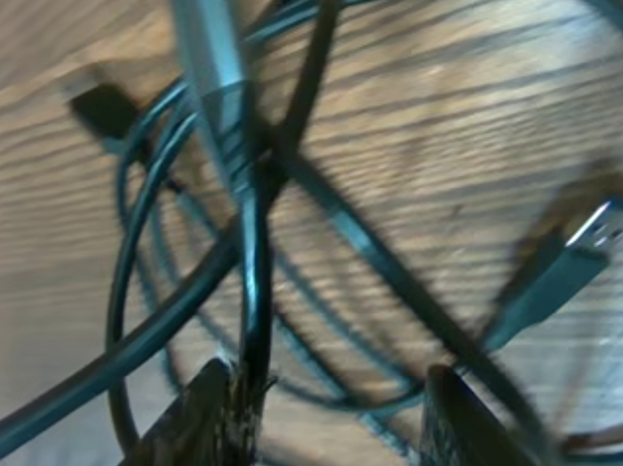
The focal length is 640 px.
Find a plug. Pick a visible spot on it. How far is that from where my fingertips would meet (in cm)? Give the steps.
Where the fingertips would meet: pixel (342, 394), depth ≈ 9.5 cm
Plug: pixel (569, 261), depth ≈ 14.3 cm
Ahead = object depth - fingertip depth = 14.3 - 9.5 = 4.8 cm
Right of the fingertips ≈ 5.1 cm
Down from the fingertips ≈ -1.2 cm
Distance = √(ahead² + right² + down²) = √(4.8² + 5.1² + (-1.2)²) = 7.1 cm
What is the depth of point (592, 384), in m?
0.156
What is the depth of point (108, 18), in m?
0.209
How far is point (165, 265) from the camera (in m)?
0.226
